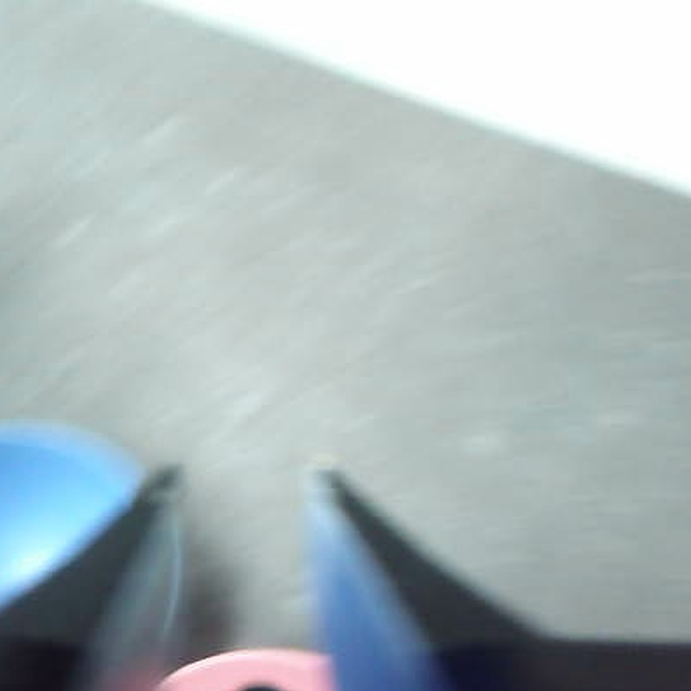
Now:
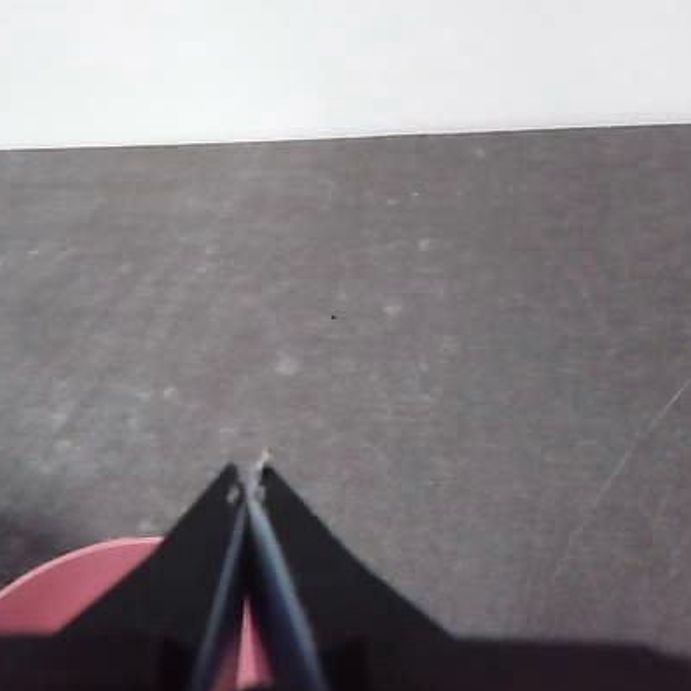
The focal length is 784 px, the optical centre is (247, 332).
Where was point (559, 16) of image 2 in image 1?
out of view
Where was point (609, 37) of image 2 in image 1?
out of view
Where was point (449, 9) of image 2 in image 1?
out of view
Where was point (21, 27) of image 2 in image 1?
out of view
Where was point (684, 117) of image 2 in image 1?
out of view
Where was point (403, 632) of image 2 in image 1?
on the gripper
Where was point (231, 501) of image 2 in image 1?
on the gripper
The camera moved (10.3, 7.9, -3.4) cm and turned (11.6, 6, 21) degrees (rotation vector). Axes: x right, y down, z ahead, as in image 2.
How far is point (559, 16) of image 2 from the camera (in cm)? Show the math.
Match in image 1: out of view, so can't triangulate
Depth by eye ~ 66.2 cm
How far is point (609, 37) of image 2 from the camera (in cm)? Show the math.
Match in image 1: out of view, so can't triangulate
Depth by eye ~ 66.4 cm
